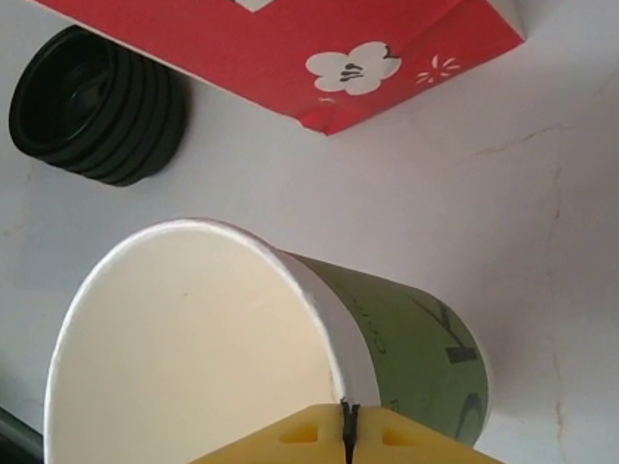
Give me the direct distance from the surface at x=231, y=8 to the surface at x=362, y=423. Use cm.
14.6 cm.

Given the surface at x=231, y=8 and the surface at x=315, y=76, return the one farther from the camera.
The surface at x=315, y=76.

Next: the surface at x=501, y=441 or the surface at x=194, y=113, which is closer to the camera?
The surface at x=501, y=441.

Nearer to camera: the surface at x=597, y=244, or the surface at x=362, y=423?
The surface at x=362, y=423.

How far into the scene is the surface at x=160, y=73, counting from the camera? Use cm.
36.2 cm.

